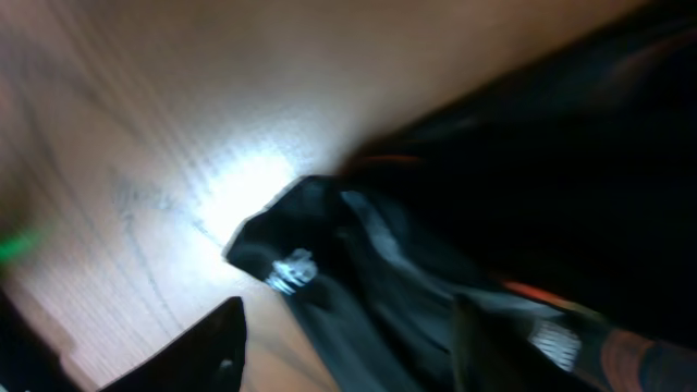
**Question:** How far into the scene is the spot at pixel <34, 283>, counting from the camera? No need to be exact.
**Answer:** 25 centimeters.

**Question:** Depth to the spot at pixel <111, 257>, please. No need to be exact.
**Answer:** 22 centimeters.

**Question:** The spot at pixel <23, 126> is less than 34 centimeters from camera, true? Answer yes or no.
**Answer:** Yes.

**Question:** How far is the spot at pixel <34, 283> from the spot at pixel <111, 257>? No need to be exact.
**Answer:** 8 centimeters.

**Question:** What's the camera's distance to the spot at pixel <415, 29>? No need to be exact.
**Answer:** 15 centimeters.

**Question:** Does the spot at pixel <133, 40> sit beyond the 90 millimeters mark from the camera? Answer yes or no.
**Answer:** Yes.

